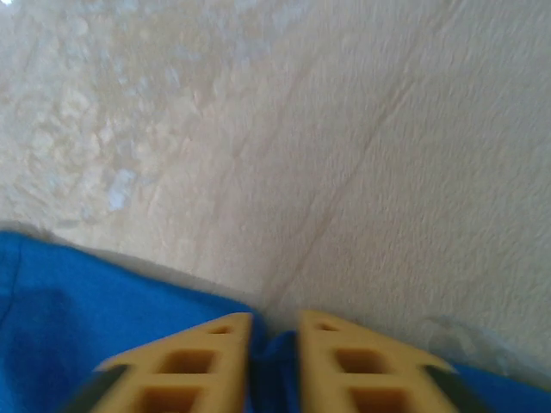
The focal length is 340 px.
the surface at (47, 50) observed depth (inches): 4.1
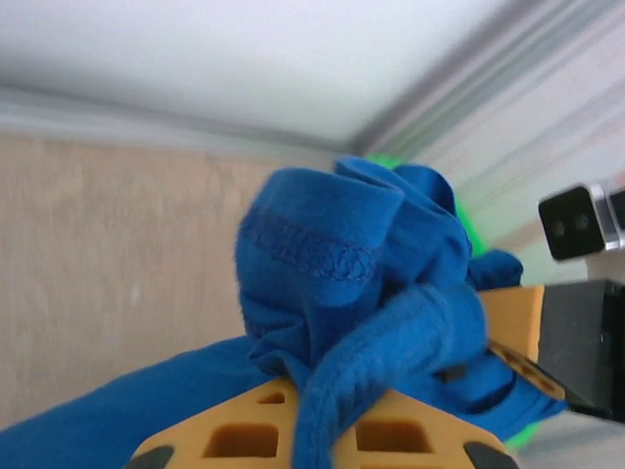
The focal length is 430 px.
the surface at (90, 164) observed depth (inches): 15.1
